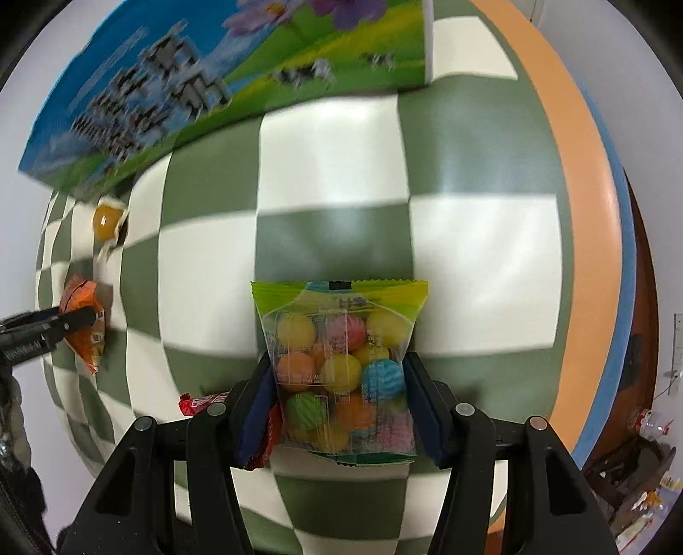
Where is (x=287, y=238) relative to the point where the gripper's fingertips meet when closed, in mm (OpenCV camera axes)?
(-28, -64, 8)

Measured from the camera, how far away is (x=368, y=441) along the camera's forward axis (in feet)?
0.288

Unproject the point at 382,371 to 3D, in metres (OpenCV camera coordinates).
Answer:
(0.016, 0.030, 0.093)

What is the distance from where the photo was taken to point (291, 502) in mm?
142

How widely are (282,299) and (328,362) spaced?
0.030 metres

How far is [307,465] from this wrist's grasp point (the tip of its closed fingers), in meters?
0.076

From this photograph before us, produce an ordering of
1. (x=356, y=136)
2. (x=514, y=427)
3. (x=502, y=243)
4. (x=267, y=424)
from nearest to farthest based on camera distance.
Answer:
1. (x=514, y=427)
2. (x=267, y=424)
3. (x=502, y=243)
4. (x=356, y=136)

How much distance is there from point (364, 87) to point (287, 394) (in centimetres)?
17.2

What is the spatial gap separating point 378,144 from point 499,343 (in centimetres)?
12.1

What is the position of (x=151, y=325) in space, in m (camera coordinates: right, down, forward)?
(-0.141, 0.027, 0.161)

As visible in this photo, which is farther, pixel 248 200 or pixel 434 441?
pixel 248 200

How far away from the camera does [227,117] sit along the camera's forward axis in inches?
5.72

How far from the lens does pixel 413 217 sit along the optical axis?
12.0 cm

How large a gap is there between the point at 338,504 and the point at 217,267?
0.175m

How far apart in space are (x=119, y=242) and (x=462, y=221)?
273 mm

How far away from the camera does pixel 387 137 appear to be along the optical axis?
0.407ft

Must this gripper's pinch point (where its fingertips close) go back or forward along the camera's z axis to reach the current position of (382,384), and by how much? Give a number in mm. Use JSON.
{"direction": "back", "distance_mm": 37}

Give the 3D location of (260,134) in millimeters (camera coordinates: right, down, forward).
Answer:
(-51, -101, 144)

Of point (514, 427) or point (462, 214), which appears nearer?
point (514, 427)

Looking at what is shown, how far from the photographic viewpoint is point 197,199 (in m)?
0.153

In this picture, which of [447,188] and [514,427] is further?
[447,188]

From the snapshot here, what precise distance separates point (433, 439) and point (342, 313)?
0.055 meters

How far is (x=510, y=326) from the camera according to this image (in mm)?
110

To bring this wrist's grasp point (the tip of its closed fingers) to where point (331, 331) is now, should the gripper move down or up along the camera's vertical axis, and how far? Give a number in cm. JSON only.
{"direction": "up", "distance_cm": 2.1}

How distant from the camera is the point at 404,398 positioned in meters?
0.092

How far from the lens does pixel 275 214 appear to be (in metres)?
0.139

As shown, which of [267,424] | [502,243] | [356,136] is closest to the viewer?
[267,424]
